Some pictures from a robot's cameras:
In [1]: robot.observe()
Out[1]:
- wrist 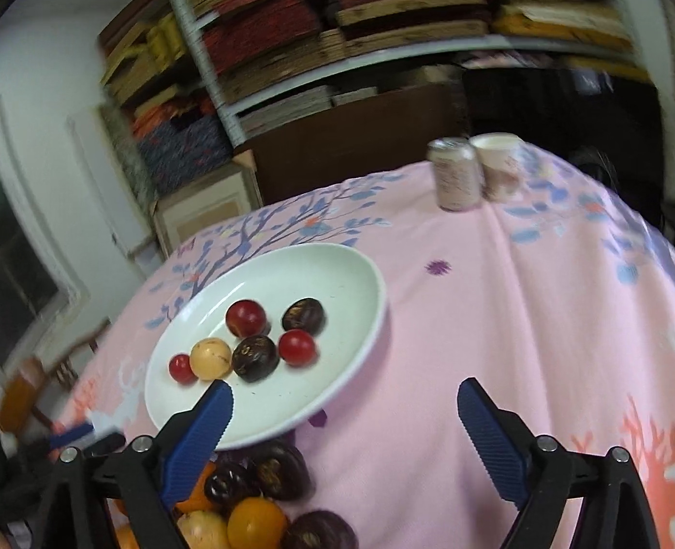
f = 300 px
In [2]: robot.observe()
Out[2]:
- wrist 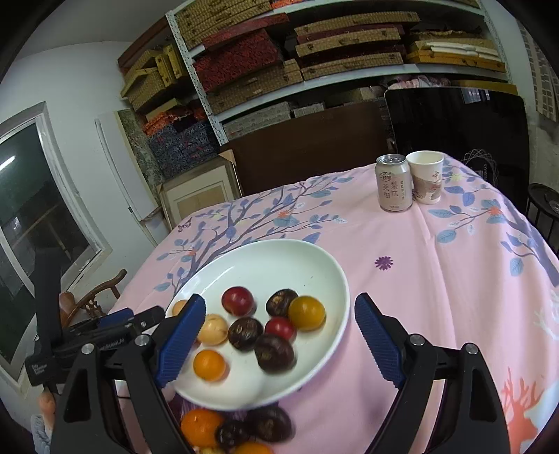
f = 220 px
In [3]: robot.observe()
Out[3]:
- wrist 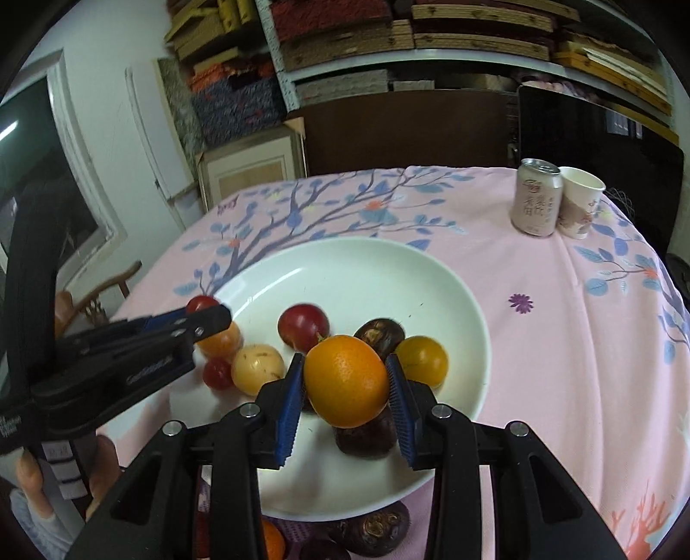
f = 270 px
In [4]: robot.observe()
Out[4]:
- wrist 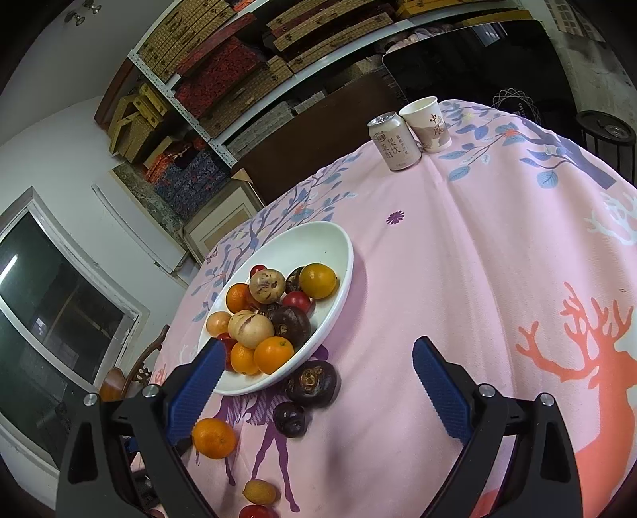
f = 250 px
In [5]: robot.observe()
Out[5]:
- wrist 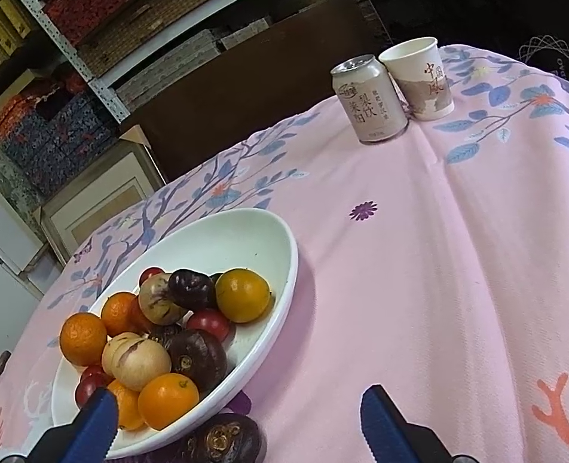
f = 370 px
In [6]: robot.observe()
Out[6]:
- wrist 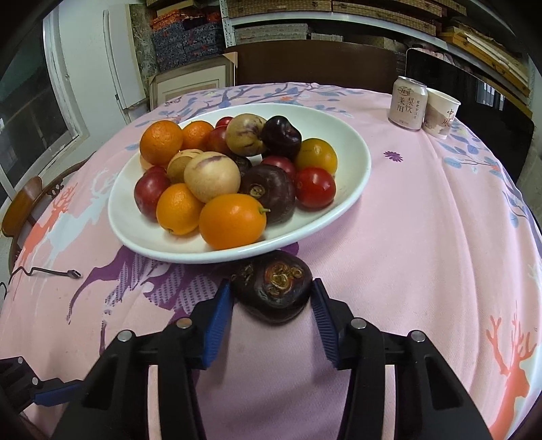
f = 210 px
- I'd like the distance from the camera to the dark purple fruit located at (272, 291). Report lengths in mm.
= 106
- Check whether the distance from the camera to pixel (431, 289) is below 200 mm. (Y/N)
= Y
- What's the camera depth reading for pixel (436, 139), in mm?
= 255
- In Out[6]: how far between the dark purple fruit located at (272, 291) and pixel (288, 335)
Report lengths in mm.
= 31
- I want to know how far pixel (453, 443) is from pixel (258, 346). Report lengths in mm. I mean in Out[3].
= 161
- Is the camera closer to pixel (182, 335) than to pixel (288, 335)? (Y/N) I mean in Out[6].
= Y
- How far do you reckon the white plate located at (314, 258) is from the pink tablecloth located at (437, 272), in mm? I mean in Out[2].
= 165
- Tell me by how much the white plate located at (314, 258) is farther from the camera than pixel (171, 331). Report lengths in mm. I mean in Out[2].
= 205
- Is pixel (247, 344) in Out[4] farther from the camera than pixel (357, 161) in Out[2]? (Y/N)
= N
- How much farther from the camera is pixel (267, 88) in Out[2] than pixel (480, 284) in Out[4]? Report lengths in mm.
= 731
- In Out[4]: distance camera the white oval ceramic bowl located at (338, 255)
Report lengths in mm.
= 285
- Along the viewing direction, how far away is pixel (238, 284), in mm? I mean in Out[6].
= 111
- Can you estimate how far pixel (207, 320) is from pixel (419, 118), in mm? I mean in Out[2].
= 1074
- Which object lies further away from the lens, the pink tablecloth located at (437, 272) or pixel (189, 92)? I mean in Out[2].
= pixel (189, 92)
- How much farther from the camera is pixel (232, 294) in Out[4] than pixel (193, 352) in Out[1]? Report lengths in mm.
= 69
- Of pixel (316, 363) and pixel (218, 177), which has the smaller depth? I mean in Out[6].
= pixel (316, 363)
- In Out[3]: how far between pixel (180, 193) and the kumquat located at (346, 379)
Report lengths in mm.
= 1486
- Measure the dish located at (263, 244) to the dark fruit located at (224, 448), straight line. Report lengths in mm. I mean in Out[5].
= 178
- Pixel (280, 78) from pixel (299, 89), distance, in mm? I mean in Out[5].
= 68
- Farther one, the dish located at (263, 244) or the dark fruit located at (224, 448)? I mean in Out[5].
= dish
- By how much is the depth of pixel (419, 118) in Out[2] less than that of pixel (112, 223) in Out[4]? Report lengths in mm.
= 331
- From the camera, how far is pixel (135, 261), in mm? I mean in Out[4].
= 1152
